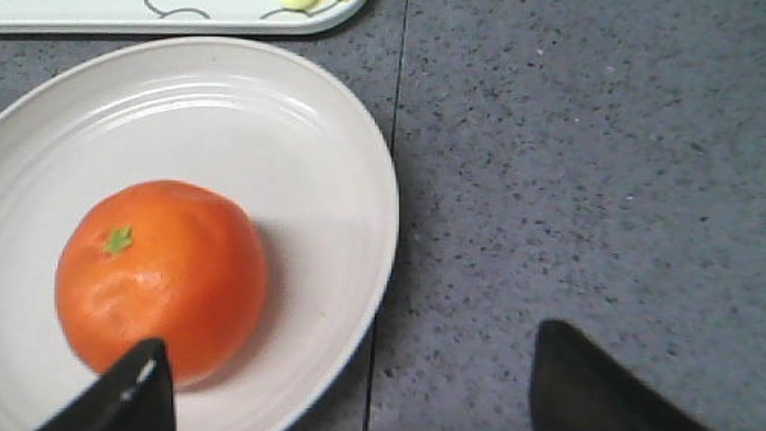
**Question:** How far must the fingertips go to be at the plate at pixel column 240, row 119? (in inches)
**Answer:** Roughly 9.3 in.

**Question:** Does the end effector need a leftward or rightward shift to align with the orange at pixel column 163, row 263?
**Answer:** I'd say left.

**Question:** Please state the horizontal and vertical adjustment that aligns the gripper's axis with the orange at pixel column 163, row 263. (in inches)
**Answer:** Move the gripper 2.5 in left and 1.5 in down.

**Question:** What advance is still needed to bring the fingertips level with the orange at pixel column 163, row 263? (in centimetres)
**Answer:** Around 11.7 cm to go.

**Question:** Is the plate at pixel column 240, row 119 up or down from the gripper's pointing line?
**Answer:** For pointing at the plate at pixel column 240, row 119, the required vertical shift in the tool frame is down.

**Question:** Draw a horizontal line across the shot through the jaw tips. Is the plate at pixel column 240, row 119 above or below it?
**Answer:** The plate at pixel column 240, row 119 appears above the jaw tips in the shot.

